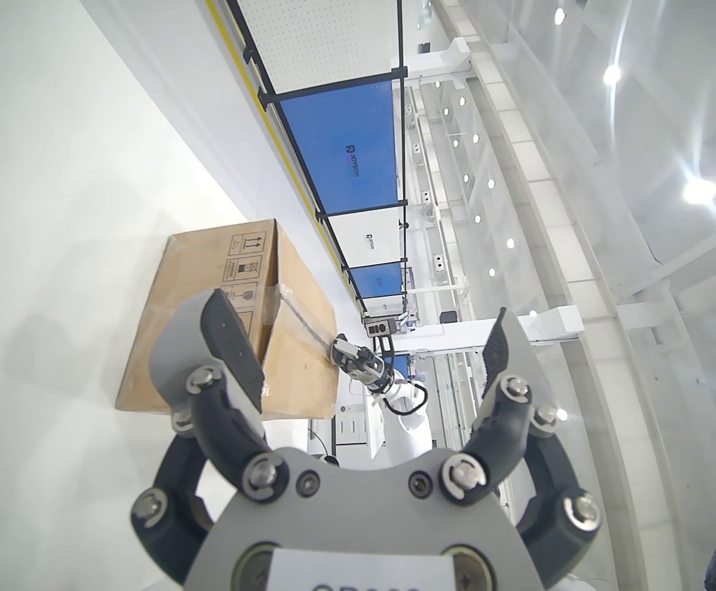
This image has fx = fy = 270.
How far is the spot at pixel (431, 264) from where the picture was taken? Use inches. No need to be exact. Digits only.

283

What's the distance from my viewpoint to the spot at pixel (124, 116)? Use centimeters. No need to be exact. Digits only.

31

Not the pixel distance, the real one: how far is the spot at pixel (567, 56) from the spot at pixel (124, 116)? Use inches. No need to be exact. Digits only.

266

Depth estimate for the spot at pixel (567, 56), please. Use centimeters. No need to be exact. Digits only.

422

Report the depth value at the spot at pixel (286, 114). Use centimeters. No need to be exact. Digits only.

225

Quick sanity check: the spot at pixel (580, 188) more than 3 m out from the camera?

yes

